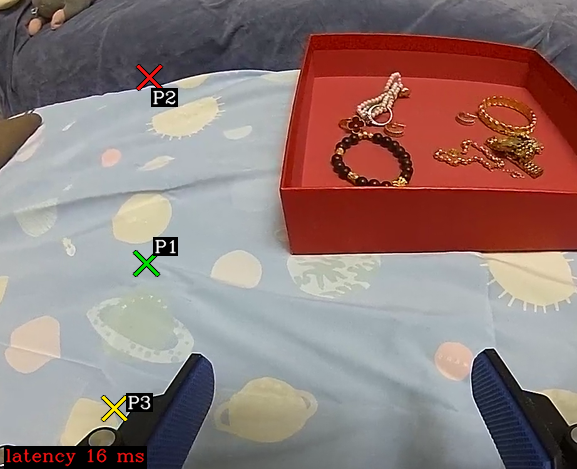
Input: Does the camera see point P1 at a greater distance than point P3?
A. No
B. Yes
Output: B
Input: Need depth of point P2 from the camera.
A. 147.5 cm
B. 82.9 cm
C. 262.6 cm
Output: B
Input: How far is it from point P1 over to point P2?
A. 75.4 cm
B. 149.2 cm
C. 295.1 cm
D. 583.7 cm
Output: A
